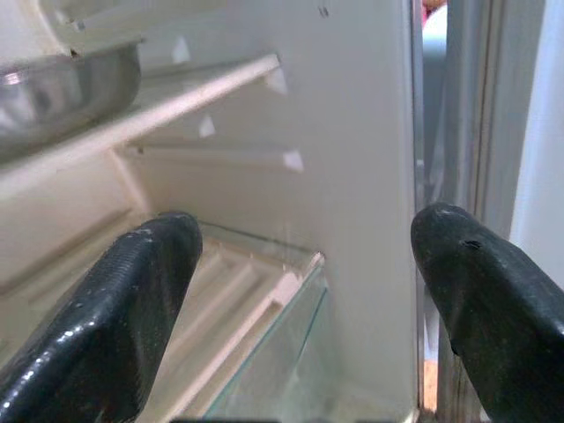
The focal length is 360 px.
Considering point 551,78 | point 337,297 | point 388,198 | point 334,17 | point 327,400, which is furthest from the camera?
point 327,400

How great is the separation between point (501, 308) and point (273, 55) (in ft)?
0.706

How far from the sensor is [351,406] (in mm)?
409

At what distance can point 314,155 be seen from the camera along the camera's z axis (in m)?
0.269

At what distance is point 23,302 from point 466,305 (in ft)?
1.422

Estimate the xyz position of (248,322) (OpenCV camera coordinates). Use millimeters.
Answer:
(-25, 80, 259)

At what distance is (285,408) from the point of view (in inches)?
13.20

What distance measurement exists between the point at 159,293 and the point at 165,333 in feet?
0.041

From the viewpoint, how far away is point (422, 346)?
0.326m

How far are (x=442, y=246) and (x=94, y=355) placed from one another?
0.071 metres

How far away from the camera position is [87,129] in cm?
17.6

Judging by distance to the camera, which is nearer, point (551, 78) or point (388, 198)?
point (551, 78)

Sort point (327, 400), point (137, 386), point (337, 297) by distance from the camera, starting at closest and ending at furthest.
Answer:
point (137, 386) → point (337, 297) → point (327, 400)

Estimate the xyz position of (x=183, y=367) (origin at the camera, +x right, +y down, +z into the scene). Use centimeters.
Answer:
(-6.4, 10.0, 22.9)

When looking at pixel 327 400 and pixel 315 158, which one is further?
pixel 327 400

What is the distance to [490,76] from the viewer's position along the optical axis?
0.182m

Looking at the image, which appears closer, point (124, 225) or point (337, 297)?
point (337, 297)

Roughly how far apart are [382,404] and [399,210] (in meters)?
0.257

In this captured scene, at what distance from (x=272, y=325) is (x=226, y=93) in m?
0.183

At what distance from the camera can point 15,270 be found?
392 millimetres

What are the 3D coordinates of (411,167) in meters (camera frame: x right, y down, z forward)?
(0.084, -0.028, 0.234)

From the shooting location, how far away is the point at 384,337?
34.1 centimetres

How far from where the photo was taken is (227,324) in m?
0.255
